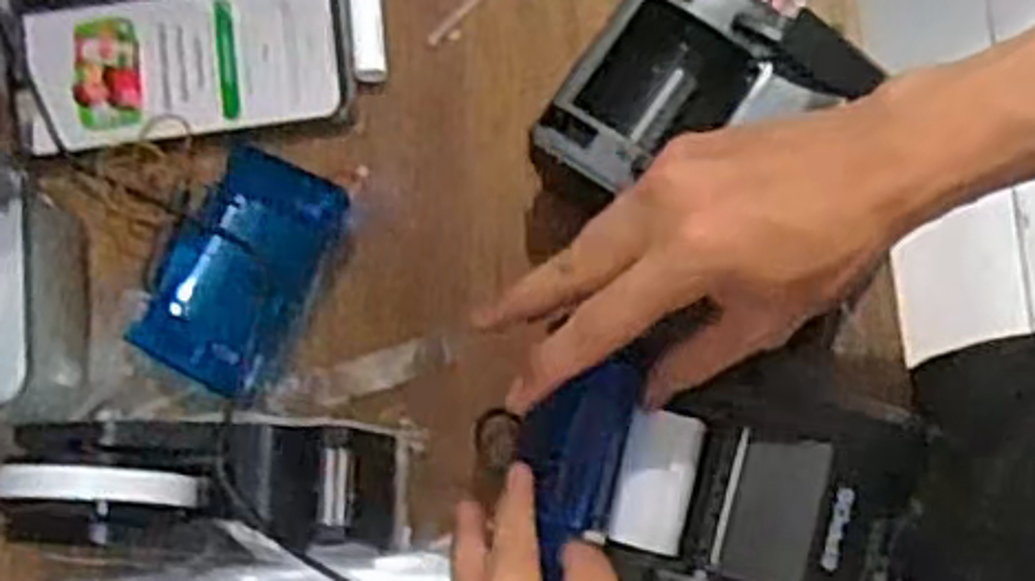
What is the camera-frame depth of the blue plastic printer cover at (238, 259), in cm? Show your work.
Opposite edges: (294, 163), (186, 383)
Physical size across the view ≈ 11.6 cm
Size in the image = √((294 − 186)² + (383 − 163)²) = 245 px
Focal length ≈ 1250 px
Distance = focal length × physical size / size in the image = 1250 × 11.6 / 245 = 59.2 cm
